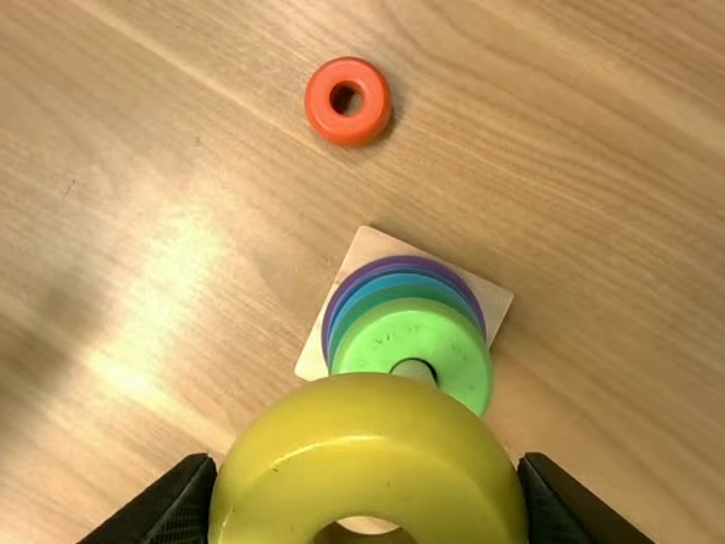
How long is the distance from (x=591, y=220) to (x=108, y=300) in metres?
0.26

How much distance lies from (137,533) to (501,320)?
0.753 feet

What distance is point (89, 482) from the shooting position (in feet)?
1.02

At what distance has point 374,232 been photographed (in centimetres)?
27.8

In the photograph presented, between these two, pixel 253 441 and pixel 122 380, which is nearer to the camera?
pixel 253 441

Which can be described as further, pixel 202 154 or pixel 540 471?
pixel 202 154

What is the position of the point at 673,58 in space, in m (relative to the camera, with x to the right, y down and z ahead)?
(0.159, -0.109, 0.284)

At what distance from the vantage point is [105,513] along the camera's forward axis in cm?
31.2

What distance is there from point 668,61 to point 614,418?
18.8 cm

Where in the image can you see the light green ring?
(439, 346)

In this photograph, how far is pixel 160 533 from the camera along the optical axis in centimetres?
7.1

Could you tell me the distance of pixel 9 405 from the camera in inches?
12.28

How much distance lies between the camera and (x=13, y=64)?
0.996ft

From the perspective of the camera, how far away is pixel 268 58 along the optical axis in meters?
0.30

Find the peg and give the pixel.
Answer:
(413,370)

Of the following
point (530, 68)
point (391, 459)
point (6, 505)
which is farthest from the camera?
point (6, 505)

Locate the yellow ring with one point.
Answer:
(367,487)

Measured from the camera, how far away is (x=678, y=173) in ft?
0.94

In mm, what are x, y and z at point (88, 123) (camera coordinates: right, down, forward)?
(-148, -81, 303)

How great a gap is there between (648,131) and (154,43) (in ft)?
0.86
